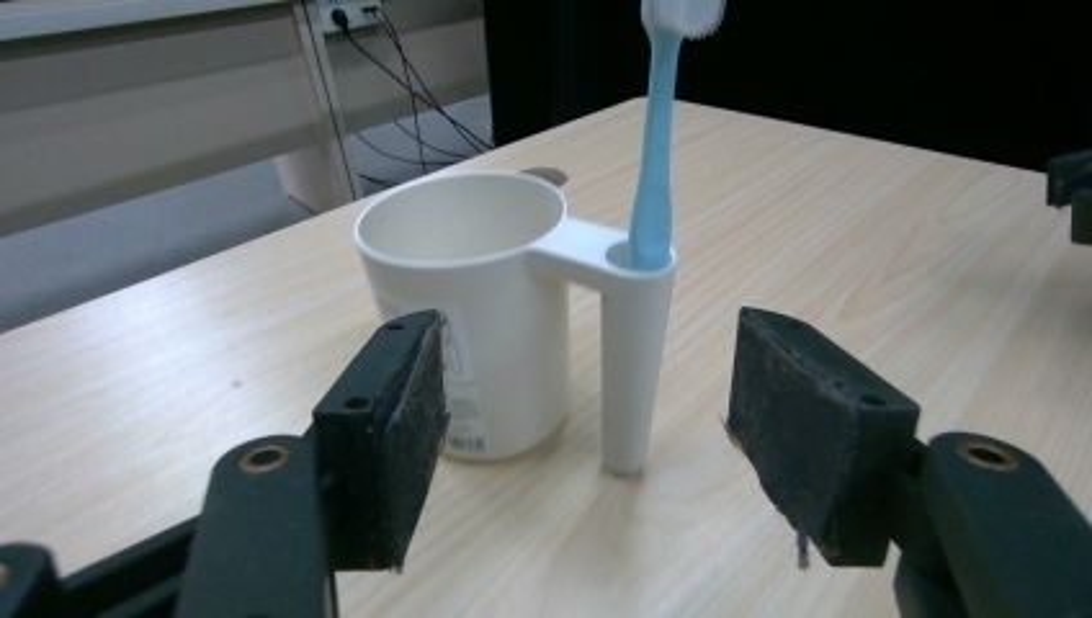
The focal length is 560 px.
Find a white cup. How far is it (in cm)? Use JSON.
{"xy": [467, 310], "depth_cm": 17.8}
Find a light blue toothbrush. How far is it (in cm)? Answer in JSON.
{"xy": [660, 142], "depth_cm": 14.0}
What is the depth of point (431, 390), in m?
0.096
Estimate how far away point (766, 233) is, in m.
0.372
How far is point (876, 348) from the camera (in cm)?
27.3
